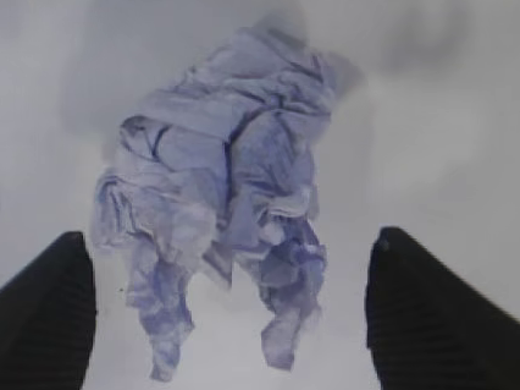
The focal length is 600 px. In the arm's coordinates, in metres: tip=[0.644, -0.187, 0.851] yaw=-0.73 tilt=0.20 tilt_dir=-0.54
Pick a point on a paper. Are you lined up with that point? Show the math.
Paper: pixel (221, 172)
Where the gripper would land: (215, 214)
Gap right in the image ≈ 0.002 m
Gap up in the image ≈ 0.008 m
Image right, in the arm's axes = (cos(yaw), sin(yaw)) = (cos(-0.73), sin(-0.73)) = (0.745, -0.667)
Image up, in the arm's axes = (-sin(yaw), cos(yaw)) = (0.667, 0.745)
Move = gap right × image right + gap up × image up = 0.002 × (0.745, -0.667) + 0.008 × (0.667, 0.745) = (0.007, 0.005) m
Goal = tip + move = (0.644, -0.187) + (0.007, 0.005) = (0.651, -0.182) m
Distance to move = √(0.007² + 0.005²) = 0.009 m
Lined up (within 0.02 m)? 0.009 < 0.02, so yes
